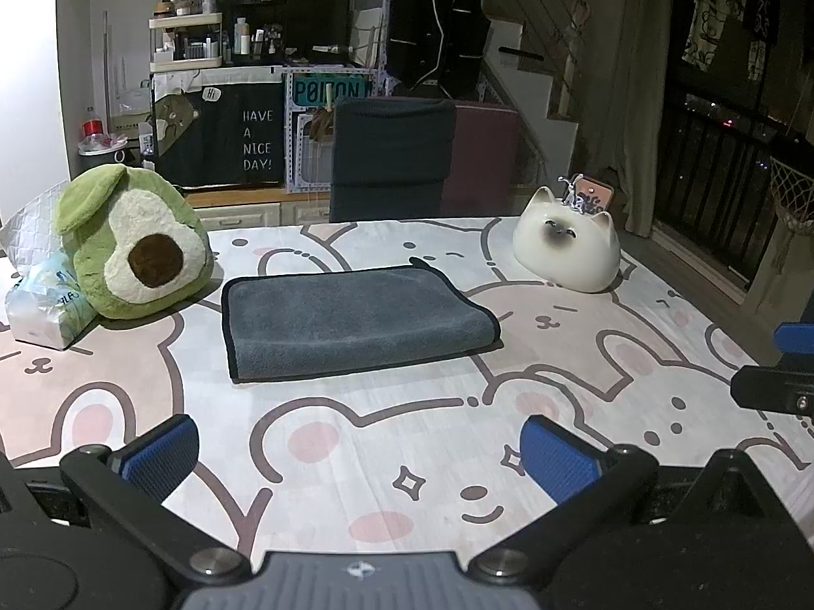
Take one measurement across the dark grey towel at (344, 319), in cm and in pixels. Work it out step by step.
True span ≈ 30.0 cm
Endpoints: (223, 333), (478, 305)
Span in the image = √((478 - 223)² + (333 - 305)²) = 257 px
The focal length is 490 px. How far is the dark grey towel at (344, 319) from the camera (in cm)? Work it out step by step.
Distance = focal length × true span / span in the image = 490 × 30.0 / 257 = 57.2 cm
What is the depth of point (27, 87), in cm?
160.1
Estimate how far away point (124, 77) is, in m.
2.11
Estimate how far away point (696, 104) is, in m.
2.30
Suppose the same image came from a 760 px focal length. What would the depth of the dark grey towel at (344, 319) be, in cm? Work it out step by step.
Distance = focal length × true span / span in the image = 760 × 30.0 / 257 = 88.7 cm
